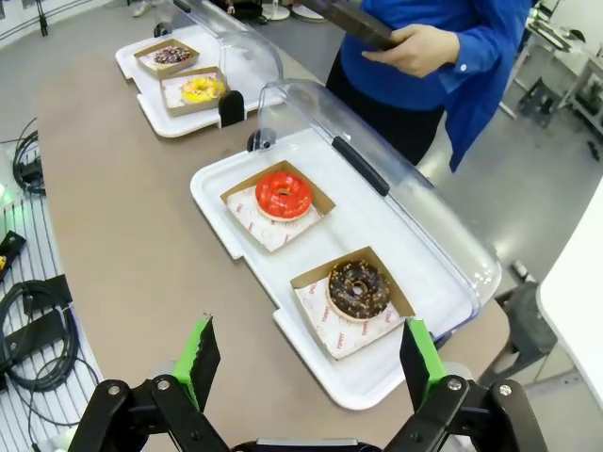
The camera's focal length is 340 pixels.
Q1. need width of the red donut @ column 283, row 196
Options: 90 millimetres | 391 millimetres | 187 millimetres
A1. 90 millimetres

